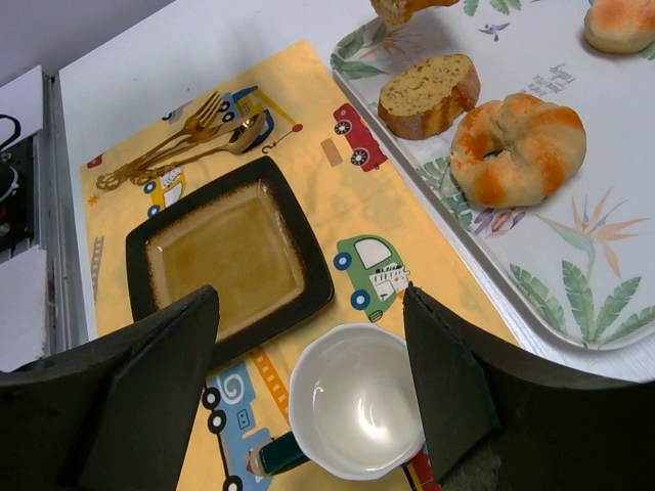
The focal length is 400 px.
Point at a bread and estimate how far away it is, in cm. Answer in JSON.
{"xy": [537, 135], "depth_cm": 32.7}
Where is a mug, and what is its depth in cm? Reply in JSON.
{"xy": [353, 404], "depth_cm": 24.5}
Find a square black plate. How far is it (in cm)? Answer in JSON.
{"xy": [262, 171], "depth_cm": 43.6}
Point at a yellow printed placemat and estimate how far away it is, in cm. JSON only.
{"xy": [314, 132], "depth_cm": 46.7}
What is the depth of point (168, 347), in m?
0.098
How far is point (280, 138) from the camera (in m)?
0.478
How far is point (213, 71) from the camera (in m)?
0.579
